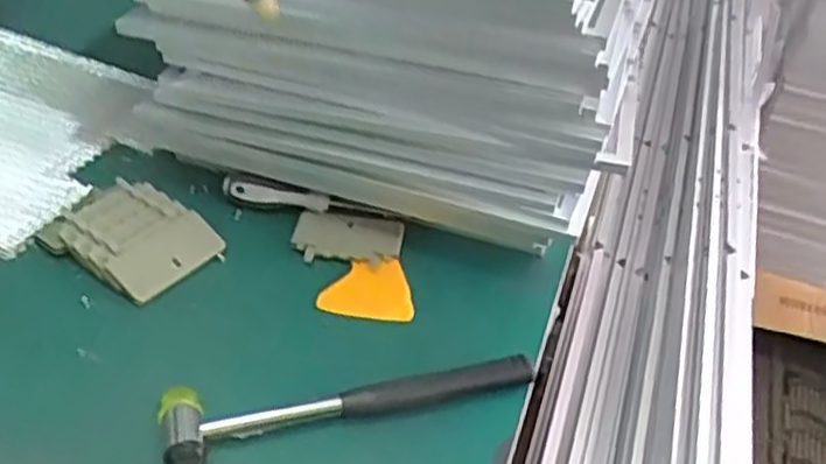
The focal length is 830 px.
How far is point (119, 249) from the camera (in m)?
0.63
